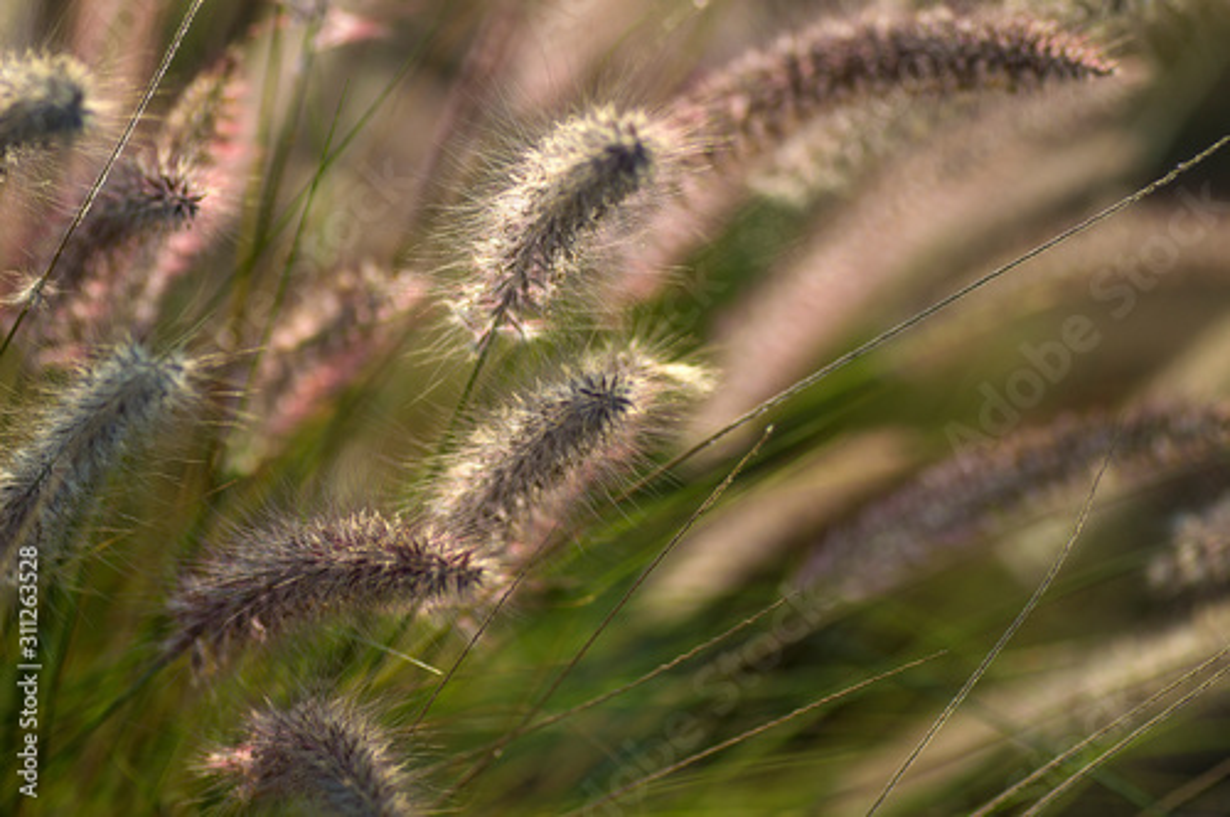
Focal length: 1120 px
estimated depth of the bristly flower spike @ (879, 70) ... 33.4cm.
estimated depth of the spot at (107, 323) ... 33.2cm.
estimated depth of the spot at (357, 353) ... 36.7cm.
